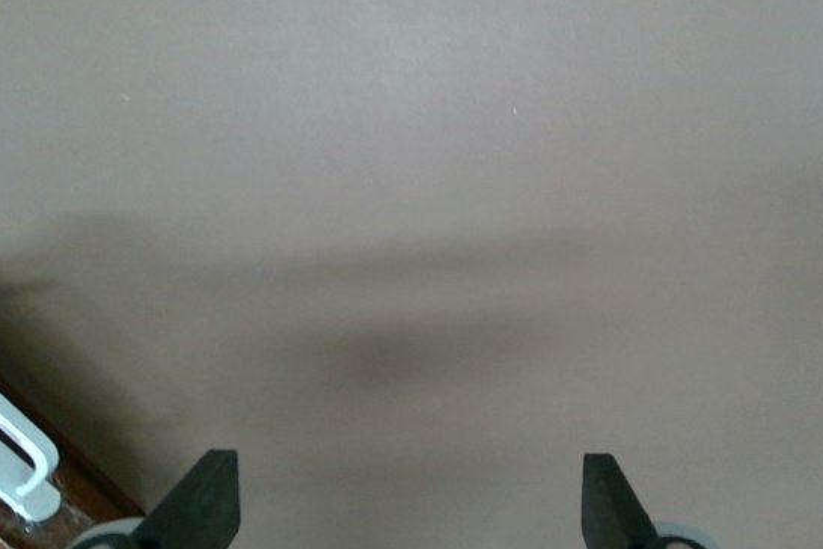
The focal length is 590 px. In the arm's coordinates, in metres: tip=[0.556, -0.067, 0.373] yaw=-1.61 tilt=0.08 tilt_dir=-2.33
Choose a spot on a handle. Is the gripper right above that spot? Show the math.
Handle: pixel (5, 462)
Spot straight below the gripper: (409, 213)
Error right in the picture ≈ -0.272 m
Error up in the picture ≈ -0.135 m
Picture right, in the arm's axes = (cos(yaw), sin(yaw)) = (cos(-1.61), sin(-1.61)) = (-0.039, -0.999)
Picture up, in the arm's axes = (-sin(yaw), cos(yaw)) = (0.999, -0.039)
Move = error right × picture right + error up × picture up = -0.272 × (-0.039, -0.999) + (-0.135) × (0.999, -0.039) = (-0.124, 0.277) m
Target = tip + move = (0.556, -0.067) + (-0.124, 0.277) = (0.432, 0.210) m
Distance to move = √((-0.124)² + 0.277²) = 0.303 m
Lined up (within 0.02 m)? 0.303 ≥ 0.02, so no
